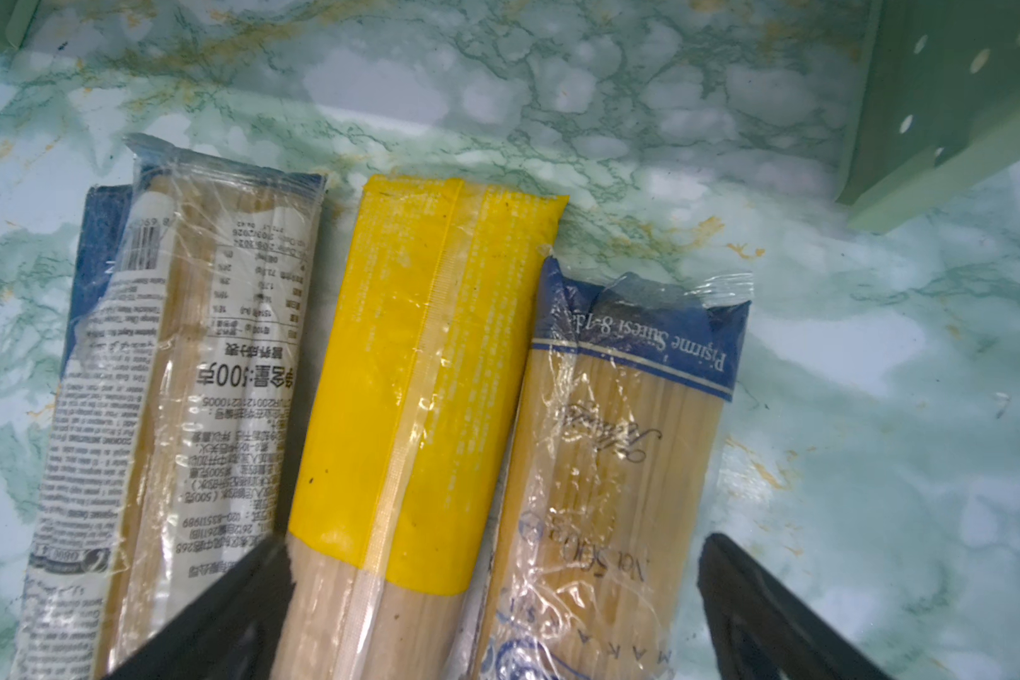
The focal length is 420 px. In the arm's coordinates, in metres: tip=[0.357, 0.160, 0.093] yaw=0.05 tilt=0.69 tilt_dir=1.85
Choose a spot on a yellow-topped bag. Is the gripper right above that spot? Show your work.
Yellow-topped bag: at (449, 249)
Spot straight below the gripper: (516, 504)
Offset right in the picture ≈ -0.025 m
Offset up in the picture ≈ 0.087 m
Picture right, in the arm's axes = (cos(yaw), sin(yaw)) = (cos(0.05), sin(0.05)) = (0.999, 0.050)
Picture up, in the arm's axes = (-sin(yaw), cos(yaw)) = (-0.050, 0.999)
Move = offset right × picture right + offset up × picture up = -0.025 × (0.999, 0.050) + 0.087 × (-0.050, 0.999) = (-0.029, 0.086) m
Target = tip + move = (0.357, 0.160) + (-0.029, 0.086) = (0.328, 0.246) m
Distance to move = √((-0.029)² + 0.086²) = 0.091 m
Lined up (within 0.02 m)? 0.091 ≥ 0.02, so no
